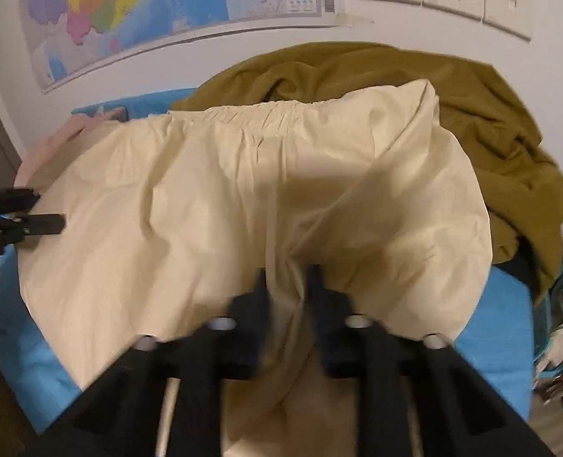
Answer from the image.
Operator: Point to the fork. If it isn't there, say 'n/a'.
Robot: n/a
